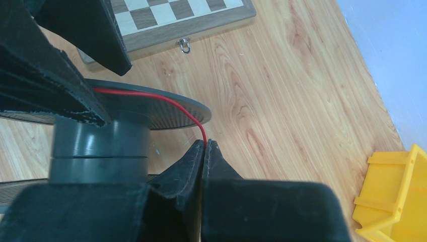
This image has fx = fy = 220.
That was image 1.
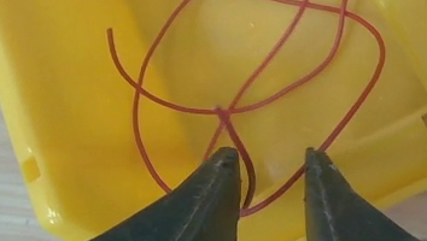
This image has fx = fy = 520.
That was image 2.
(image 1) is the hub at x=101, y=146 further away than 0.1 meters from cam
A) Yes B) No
A
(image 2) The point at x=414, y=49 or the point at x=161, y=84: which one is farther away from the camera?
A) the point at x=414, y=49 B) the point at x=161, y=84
B
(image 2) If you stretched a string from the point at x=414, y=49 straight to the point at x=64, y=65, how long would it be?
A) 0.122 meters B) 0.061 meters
A
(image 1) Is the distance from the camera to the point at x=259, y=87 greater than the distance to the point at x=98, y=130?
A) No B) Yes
B
